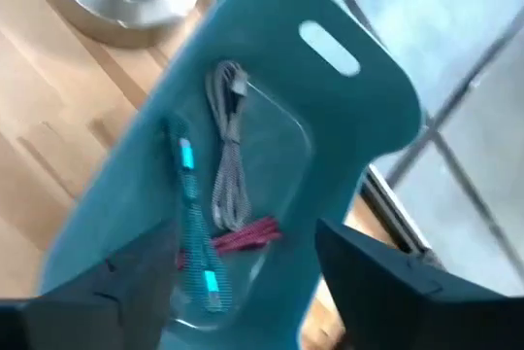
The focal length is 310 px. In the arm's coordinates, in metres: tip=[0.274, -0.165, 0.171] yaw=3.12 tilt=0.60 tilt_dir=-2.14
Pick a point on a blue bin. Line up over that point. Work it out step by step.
Blue bin: pixel (327, 120)
Where the gripper would land: (166, 222)
Offset right in the image ≈ 0.149 m
Offset up in the image ≈ 0.099 m
Image right, in the arm's axes = (cos(yaw), sin(yaw)) = (cos(3.12), sin(3.12)) = (-1.000, 0.022)
Image up, in the arm's axes = (-sin(yaw), cos(yaw)) = (-0.022, -1.000)
Move = offset right × image right + offset up × image up = 0.149 × (-1.000, 0.022) + 0.099 × (-0.022, -1.000) = (-0.151, -0.096) m
Goal = tip + move = (0.274, -0.165) + (-0.151, -0.096) = (0.123, -0.261) m
Distance to move = √((-0.151)² + (-0.096)²) = 0.179 m
Lined up before the move (within 0.02 m)? 0.179 ≥ 0.02, so no
